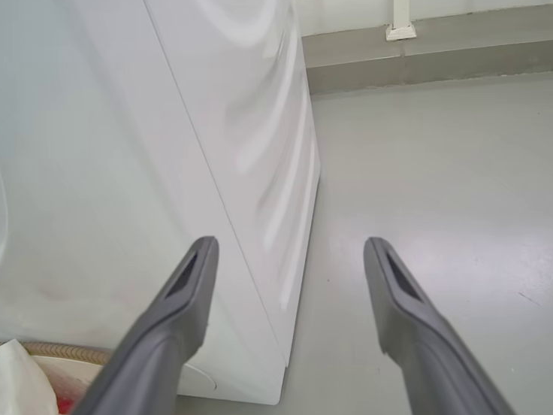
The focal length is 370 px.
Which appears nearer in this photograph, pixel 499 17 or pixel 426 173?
pixel 426 173

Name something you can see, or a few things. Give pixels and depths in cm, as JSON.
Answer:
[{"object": "clothes", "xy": [1, 400], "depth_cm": 34.4}]

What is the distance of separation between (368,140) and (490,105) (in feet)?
0.838

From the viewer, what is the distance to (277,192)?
1.287 ft

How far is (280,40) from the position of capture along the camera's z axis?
0.413 m

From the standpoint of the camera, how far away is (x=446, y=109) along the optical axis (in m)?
0.750

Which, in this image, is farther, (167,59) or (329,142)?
(329,142)

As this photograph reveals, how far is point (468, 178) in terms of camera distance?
0.595 meters

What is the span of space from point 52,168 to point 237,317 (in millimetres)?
161

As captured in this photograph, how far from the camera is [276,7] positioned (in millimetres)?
392

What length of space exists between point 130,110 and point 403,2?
0.854m

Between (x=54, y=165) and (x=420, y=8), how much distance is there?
3.419 ft

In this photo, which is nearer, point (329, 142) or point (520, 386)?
point (520, 386)

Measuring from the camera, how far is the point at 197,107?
22.1 centimetres

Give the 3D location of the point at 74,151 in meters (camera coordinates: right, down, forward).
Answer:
(-0.098, -0.027, 0.176)

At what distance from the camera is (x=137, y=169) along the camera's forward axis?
0.177m

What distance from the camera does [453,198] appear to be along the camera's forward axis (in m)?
0.570

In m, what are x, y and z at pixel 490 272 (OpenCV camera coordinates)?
(0.268, 0.081, 0.465)
